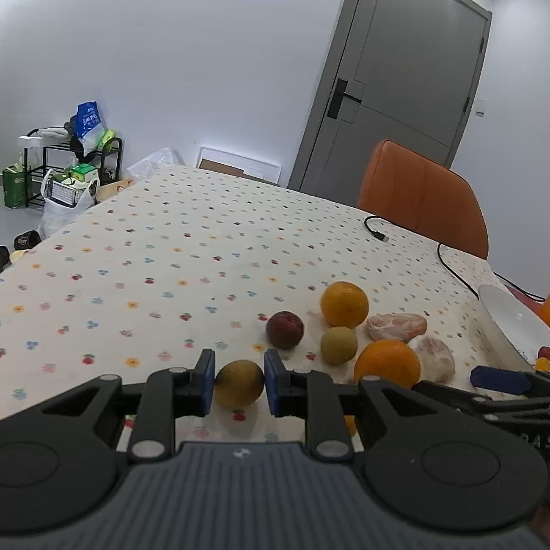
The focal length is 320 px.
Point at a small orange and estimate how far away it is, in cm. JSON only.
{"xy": [391, 359], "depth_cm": 17.2}
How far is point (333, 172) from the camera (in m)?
1.619
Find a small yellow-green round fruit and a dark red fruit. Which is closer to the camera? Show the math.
Small yellow-green round fruit: at (238, 384), depth ~ 13.8 cm
Dark red fruit: at (283, 327), depth ~ 20.4 cm
Comparison: 13.8 < 20.4
Closer to the camera: small yellow-green round fruit
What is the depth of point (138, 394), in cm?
9.2
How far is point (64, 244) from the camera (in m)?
0.244
